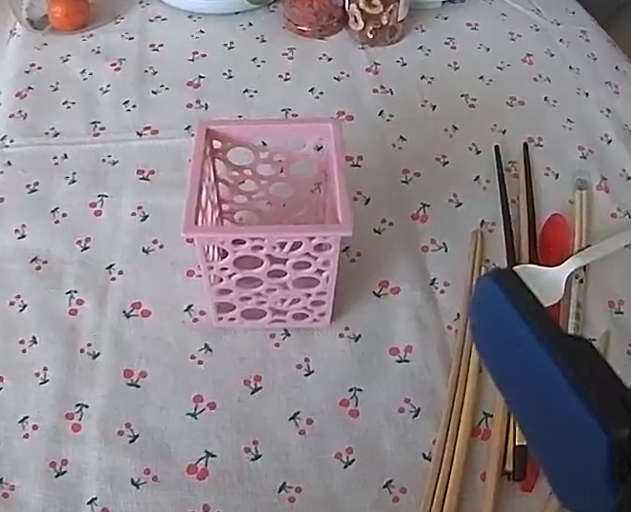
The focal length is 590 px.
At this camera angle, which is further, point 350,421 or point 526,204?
point 526,204

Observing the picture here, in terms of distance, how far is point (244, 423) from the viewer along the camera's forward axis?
312mm

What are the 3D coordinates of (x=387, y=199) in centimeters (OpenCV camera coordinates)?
(5.0, -3.8, 40.6)

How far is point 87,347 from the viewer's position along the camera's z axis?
0.330 meters

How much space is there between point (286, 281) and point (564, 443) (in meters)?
0.226

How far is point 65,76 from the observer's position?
0.459m

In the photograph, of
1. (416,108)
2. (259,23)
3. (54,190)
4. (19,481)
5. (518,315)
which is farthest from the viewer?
(259,23)

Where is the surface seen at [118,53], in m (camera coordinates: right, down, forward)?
(-0.176, -0.178, 0.478)

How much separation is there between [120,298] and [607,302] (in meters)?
0.314

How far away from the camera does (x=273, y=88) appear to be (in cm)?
46.4

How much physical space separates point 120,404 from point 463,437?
187mm

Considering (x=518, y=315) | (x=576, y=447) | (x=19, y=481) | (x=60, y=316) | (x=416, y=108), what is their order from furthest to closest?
(x=416, y=108) → (x=60, y=316) → (x=19, y=481) → (x=518, y=315) → (x=576, y=447)

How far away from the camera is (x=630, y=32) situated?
1006 mm

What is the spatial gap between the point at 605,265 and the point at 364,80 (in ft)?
0.810

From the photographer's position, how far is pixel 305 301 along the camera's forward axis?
321 millimetres

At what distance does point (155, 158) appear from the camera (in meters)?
0.413

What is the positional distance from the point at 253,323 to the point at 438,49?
1.025 feet

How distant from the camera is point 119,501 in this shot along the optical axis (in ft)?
0.917

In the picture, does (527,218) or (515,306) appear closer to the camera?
(515,306)

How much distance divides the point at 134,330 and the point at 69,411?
0.064 meters

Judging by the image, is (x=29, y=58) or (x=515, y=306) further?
(x=29, y=58)

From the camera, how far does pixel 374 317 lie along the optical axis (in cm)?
35.3

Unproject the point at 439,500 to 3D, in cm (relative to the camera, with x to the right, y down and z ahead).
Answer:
(6.7, 13.1, 28.6)
